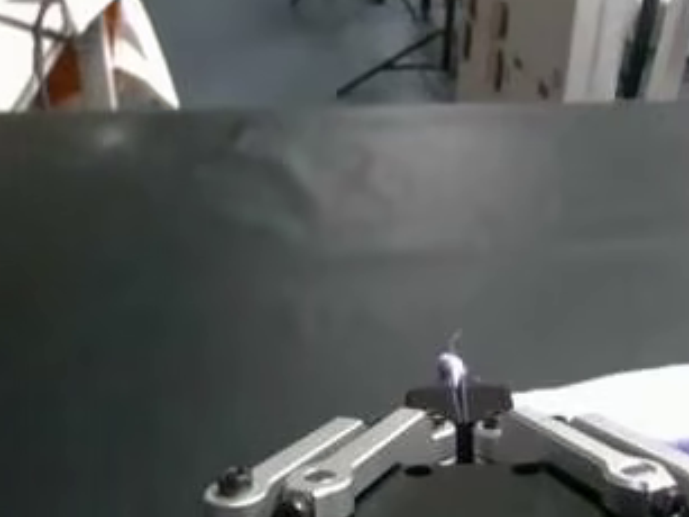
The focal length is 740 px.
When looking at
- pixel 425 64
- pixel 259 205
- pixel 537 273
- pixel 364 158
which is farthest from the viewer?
pixel 425 64

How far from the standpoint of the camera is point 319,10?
3.20 m

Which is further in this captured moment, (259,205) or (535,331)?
(259,205)

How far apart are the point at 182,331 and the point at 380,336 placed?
0.328 ft

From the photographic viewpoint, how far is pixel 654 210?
0.47 meters

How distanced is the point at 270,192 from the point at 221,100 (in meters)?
2.08

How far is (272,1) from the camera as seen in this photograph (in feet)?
10.80

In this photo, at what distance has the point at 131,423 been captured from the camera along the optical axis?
0.34m

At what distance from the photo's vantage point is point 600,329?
0.38 m

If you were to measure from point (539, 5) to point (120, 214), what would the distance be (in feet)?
3.87

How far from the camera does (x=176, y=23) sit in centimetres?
302.2

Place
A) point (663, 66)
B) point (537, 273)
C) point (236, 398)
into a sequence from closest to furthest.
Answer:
point (236, 398) → point (537, 273) → point (663, 66)

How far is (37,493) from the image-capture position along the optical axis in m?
0.31

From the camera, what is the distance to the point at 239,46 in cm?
284.2

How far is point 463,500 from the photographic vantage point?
165 mm

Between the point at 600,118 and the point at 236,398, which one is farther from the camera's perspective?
the point at 600,118

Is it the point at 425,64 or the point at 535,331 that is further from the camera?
the point at 425,64

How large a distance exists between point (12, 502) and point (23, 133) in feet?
1.04

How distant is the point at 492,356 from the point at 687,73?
2.73 metres

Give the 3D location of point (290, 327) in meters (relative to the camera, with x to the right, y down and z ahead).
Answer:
(-0.026, 0.035, 0.387)

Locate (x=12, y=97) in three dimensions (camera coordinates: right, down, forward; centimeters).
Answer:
(-27.2, -13.3, 63.5)

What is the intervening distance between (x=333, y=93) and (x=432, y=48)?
524mm

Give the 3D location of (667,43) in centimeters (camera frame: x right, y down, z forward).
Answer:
(71.0, -47.0, 153.0)
